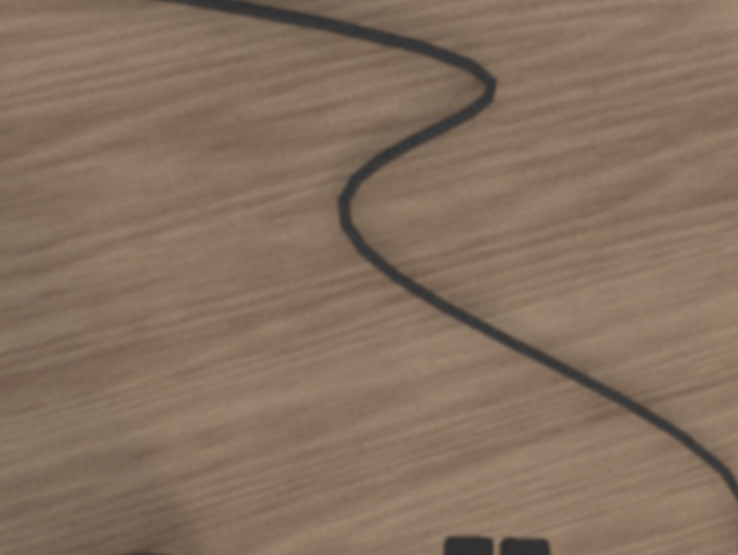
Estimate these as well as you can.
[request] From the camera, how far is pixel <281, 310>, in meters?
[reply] About 0.245 m
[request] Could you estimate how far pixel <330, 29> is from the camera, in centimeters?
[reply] About 23.3 cm
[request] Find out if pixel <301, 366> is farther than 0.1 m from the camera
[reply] Yes
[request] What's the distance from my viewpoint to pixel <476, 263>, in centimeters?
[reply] About 24.7 cm
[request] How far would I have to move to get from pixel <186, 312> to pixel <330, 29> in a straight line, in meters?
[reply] About 0.085 m
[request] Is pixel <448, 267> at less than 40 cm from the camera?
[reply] Yes
